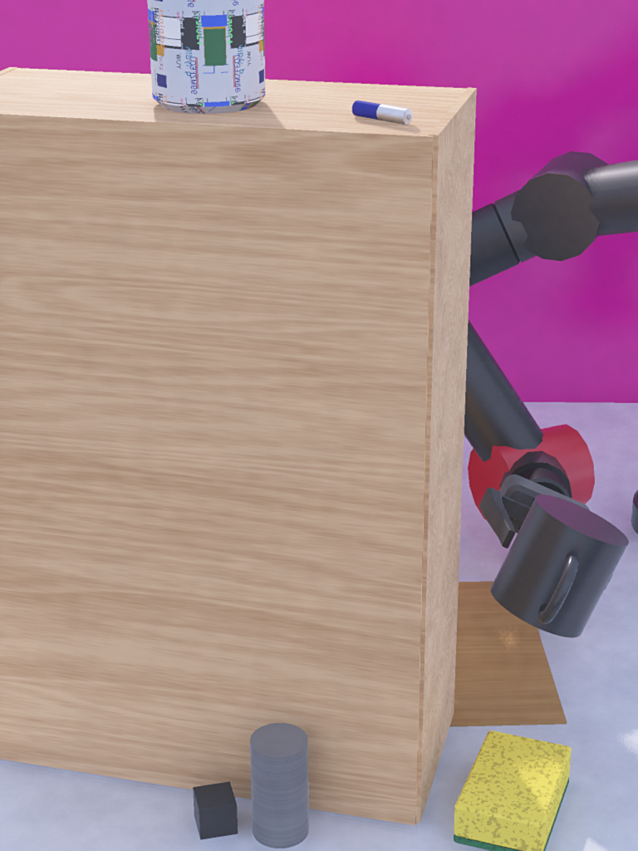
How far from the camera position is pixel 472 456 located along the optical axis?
1537mm

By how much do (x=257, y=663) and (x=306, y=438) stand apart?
0.20 metres

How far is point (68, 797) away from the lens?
1.21 meters

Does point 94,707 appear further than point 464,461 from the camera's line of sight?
No

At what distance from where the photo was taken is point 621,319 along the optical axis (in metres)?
1.90

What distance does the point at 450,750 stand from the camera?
126.9 centimetres

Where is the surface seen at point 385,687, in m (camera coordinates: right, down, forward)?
(0.050, 0.196, 1.131)

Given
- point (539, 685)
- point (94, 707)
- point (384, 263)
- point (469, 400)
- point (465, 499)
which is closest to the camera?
point (384, 263)

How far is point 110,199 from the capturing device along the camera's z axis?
3.380 ft

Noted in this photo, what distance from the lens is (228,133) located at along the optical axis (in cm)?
99.0

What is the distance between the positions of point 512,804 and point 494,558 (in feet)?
1.48

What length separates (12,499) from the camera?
3.772 feet

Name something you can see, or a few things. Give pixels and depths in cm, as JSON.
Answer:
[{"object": "cylinder", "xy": [279, 784], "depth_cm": 113.1}, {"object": "block", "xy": [215, 810], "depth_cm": 115.6}]

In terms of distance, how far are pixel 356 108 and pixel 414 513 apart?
0.928 feet

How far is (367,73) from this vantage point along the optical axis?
1.79 meters

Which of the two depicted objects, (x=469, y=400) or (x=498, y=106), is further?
(x=498, y=106)

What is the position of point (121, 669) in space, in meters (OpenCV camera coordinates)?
(-0.155, 0.192, 1.187)

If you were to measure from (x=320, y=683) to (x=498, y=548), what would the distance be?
1.605 feet
